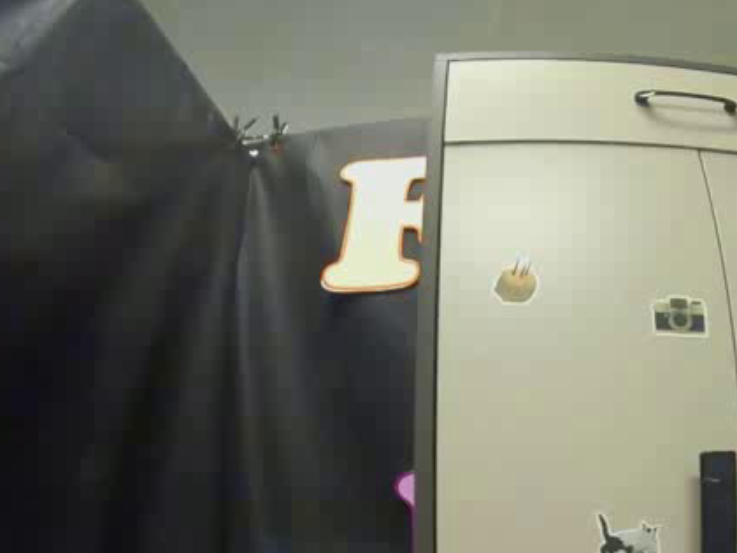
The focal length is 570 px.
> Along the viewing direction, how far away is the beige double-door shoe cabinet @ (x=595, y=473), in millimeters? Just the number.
364
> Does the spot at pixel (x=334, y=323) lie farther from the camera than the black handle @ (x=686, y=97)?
yes
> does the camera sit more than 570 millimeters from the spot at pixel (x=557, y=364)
no
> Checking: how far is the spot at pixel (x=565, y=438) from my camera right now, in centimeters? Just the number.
38.2
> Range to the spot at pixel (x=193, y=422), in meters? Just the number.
0.815
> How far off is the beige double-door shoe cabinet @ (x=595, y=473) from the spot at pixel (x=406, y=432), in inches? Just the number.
18.9
